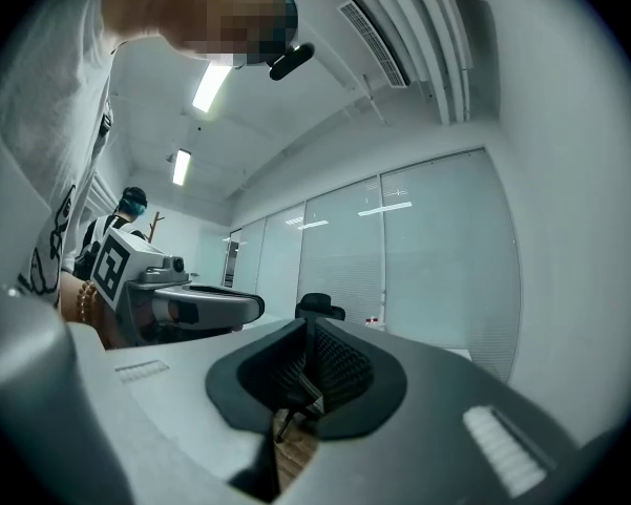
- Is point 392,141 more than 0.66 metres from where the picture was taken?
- yep
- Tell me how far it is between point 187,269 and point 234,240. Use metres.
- about 1.36 metres
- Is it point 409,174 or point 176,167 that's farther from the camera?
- point 176,167
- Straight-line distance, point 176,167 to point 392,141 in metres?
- about 3.04 metres
